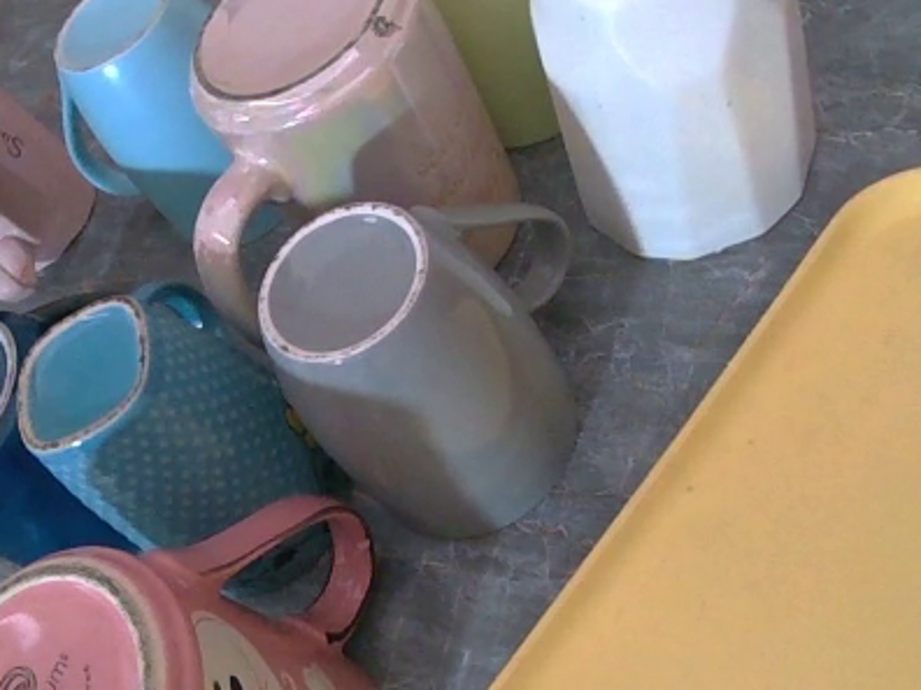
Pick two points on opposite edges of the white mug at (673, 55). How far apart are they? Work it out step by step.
Real size ≈ 7.4 cm
Edge pixels: (550, 86), (801, 23)
Size in pixels = √((801 - 550)² + (86 - 23)²) = 259 px
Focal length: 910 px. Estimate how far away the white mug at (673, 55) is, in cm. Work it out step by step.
Depth = focal length × real size / size in pixels = 910 × 7.4 / 259 = 26.0 cm
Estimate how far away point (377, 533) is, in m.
0.329
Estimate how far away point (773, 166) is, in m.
0.293
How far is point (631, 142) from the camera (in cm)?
28.0
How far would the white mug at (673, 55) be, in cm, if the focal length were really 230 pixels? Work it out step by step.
Depth = focal length × real size / size in pixels = 230 × 7.4 / 259 = 6.6 cm
